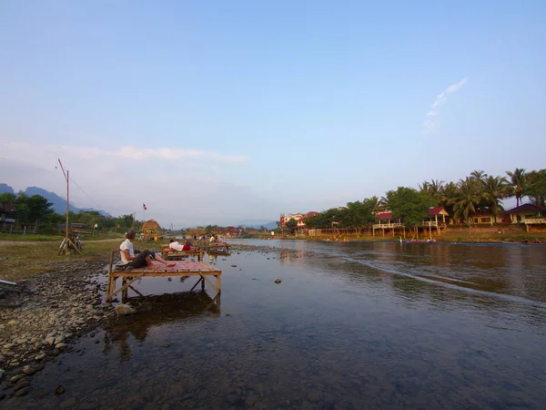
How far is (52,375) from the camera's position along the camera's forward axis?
6527 millimetres

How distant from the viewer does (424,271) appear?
23969 millimetres

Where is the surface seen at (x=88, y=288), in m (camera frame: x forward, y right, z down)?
(14.74, -9.64, 4.36)

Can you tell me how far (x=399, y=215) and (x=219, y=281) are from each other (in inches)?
2864

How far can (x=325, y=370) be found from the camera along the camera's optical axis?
720cm

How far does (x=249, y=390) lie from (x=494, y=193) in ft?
285

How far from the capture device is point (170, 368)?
712 cm

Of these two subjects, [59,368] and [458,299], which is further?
[458,299]

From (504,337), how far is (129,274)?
46.4 feet

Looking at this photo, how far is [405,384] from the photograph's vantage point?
6613mm

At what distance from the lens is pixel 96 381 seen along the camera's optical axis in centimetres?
643

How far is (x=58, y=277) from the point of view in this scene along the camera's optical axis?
16766 mm

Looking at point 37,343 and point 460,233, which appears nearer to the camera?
point 37,343

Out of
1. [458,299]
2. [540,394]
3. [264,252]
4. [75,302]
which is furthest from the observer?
[264,252]

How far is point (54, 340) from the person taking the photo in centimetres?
814

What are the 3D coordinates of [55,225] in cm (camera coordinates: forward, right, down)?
(5581, -4300, 406)

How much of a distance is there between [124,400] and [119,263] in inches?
366

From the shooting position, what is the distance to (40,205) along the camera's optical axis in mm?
53406

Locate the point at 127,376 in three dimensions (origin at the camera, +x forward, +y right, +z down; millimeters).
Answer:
(6684, -3444, 4070)

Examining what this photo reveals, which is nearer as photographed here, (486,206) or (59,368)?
(59,368)

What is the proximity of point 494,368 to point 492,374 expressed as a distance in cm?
38

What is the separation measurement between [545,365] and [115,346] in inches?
466

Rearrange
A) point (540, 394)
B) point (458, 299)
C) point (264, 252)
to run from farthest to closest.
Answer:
1. point (264, 252)
2. point (458, 299)
3. point (540, 394)
